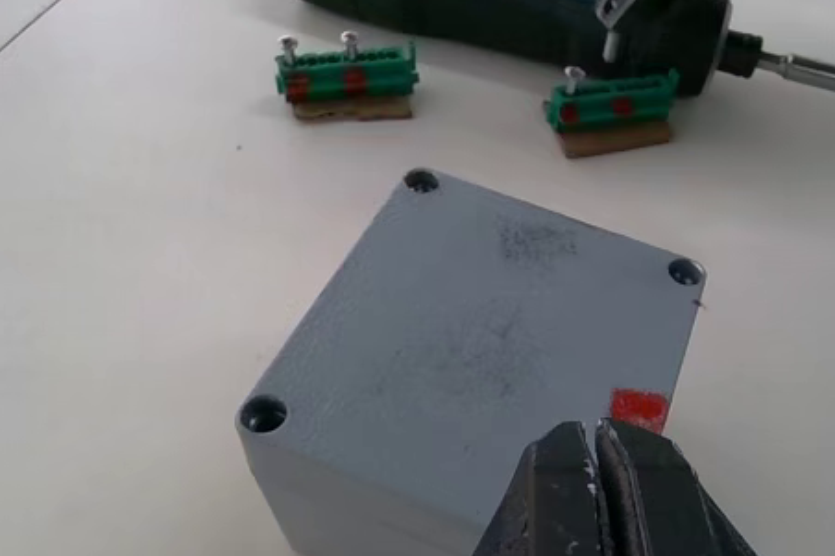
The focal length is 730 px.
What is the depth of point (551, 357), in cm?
13.5
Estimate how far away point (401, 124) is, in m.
0.244
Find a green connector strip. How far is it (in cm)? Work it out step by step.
Position in the image: (634, 100)
Edge pixels: (545, 111), (675, 95)
Apparent span = √((675 - 545)² + (111 - 95)²) = 131 px
Real span ≈ 4.4 cm
Distance = focal length · real span / apparent span = 730 · 4.4 / 131 = 24.5 cm
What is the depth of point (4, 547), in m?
0.151
